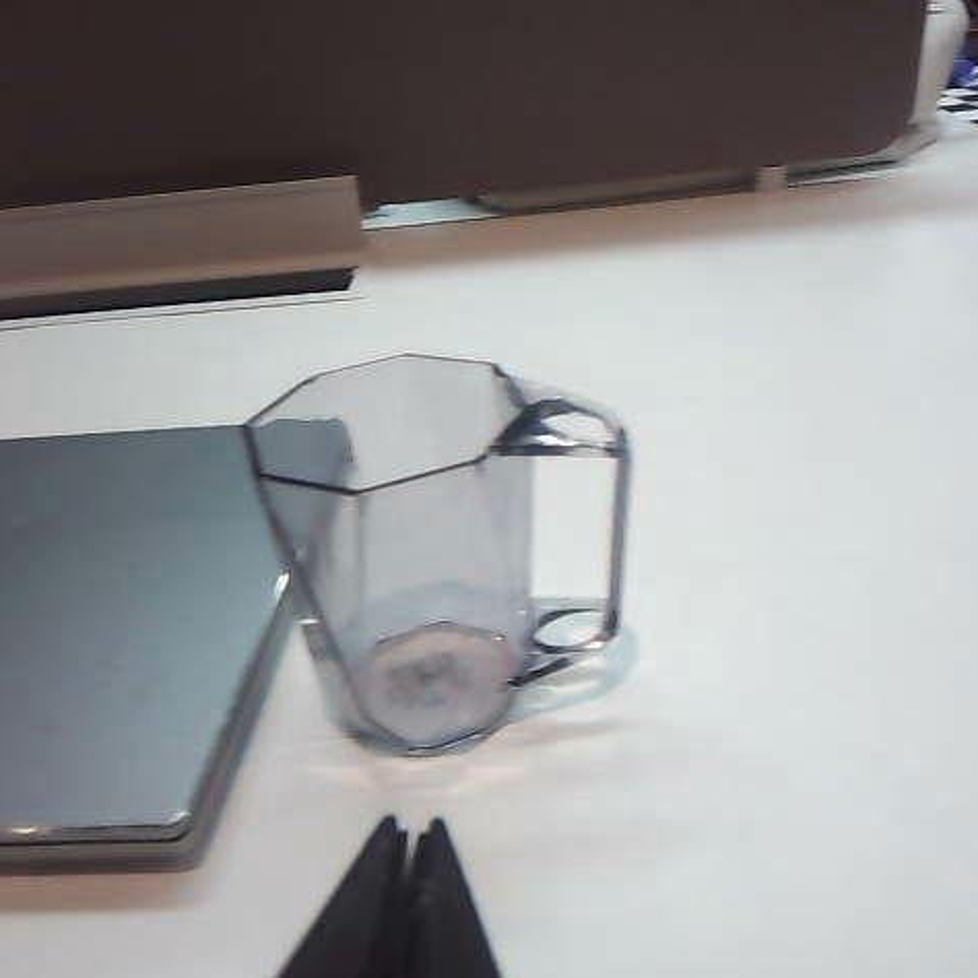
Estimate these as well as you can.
claw tip to the laptop at (62, 609) distance: 288 millimeters
